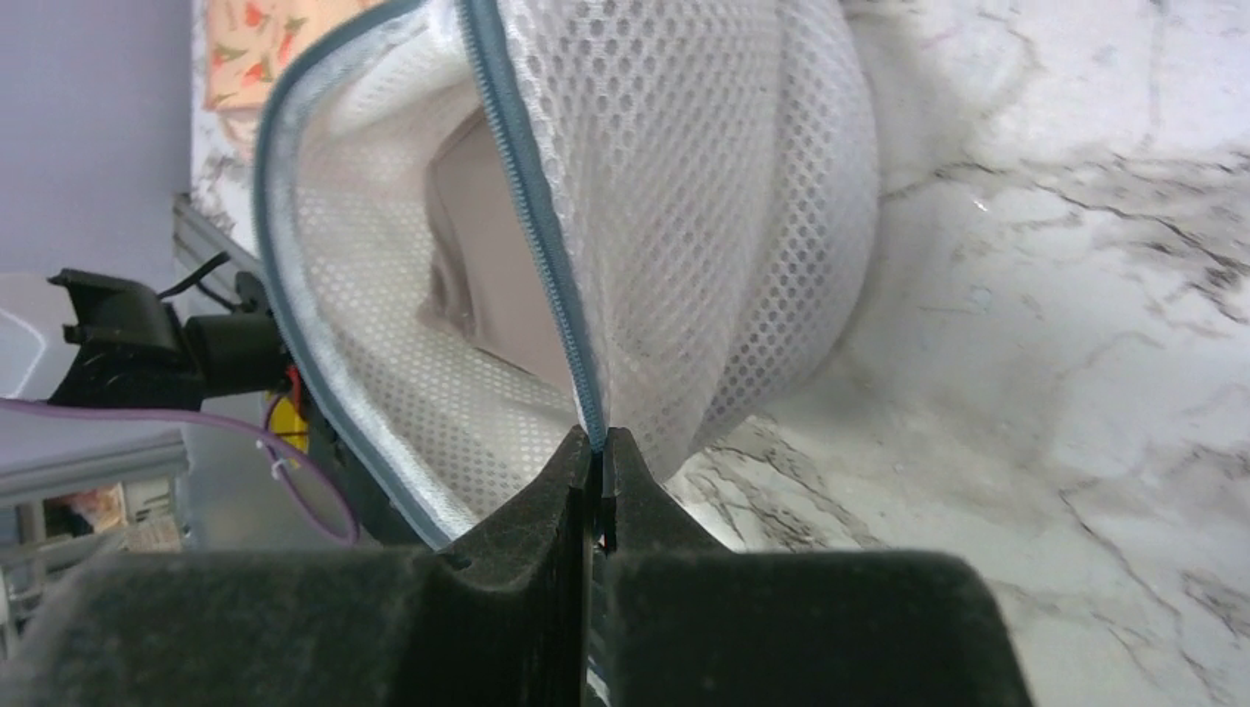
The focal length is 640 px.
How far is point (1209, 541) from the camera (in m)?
0.159
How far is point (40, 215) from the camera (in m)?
0.586
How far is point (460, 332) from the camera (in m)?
0.229
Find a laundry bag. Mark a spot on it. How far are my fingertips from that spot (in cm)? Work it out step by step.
Where the fingertips would meet: pixel (600, 436), depth ≈ 14.9 cm
Laundry bag: pixel (566, 190), depth ≈ 12.3 cm
Forward = object depth − fingertip depth = 12.3 − 14.9 = -2.6 cm
Right of the fingertips ≈ -0.5 cm
Down from the fingertips ≈ -5.0 cm
Total distance = √(forward² + right² + down²) = √((-2.6)² + (-0.5)² + (-5.0)²) = 5.7 cm
